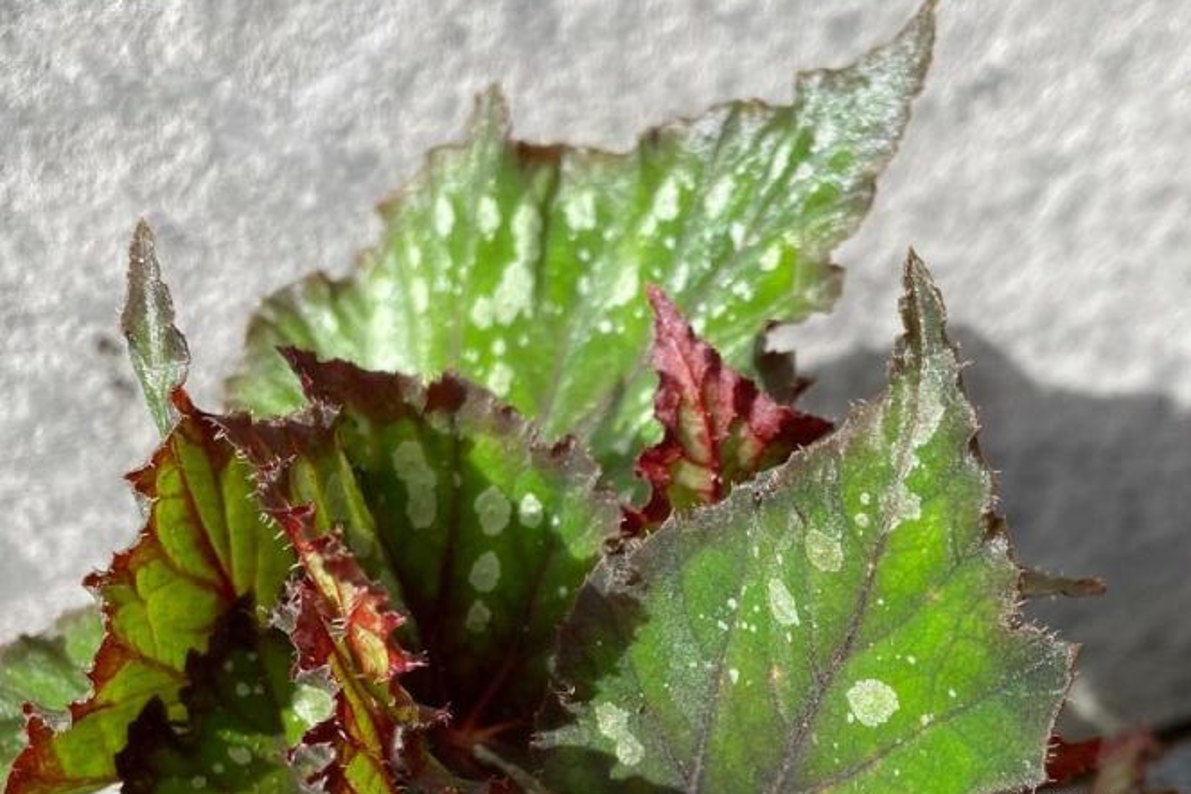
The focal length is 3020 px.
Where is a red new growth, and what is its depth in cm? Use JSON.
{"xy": [706, 424], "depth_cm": 52.4}
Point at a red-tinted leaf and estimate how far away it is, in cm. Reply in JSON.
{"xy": [360, 780], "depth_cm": 47.1}
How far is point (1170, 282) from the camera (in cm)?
71.9
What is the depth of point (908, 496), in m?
0.475
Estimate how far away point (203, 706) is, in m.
0.515
